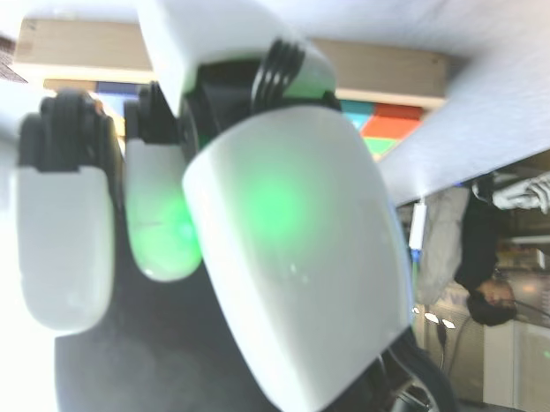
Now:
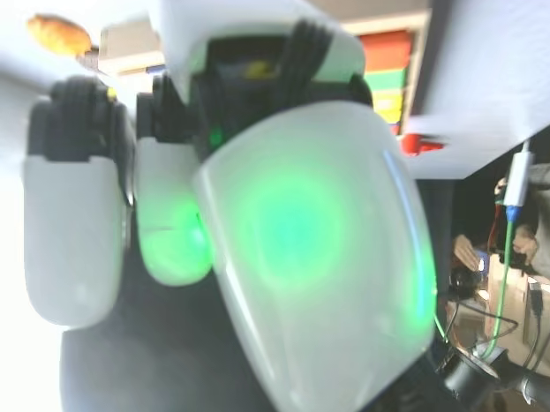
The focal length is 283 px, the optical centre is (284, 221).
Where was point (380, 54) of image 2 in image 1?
[382, 130]
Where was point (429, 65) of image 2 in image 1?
hidden
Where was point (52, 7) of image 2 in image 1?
out of view
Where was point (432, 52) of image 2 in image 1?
hidden
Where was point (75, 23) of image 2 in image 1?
out of view
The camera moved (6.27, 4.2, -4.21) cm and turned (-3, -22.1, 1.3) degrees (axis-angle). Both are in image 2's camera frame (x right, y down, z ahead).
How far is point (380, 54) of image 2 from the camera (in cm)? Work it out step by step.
Match in image 1: (382, 130)
Lens distortion: small
With the camera's turn undone = (382, 130) rotated by (3, 22.1, -1.3) degrees = (533, 83)
Disparity in x = 533 - 380 = 153 px
Pixels from centre = 533 - 284 = 249 px
Depth = (focal length * move right - pixels from centre * move ahead) / disparity = (283 * 6.27 - 249 * (-4.21)) / 153 = (1774.41 - (-1048.29)) / 153 = 2822.7 / 153 = 18.4 cm
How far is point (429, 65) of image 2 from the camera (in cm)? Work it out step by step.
Match in image 1: hidden, so can't triangulate
Estimated depth: about 25.3 cm
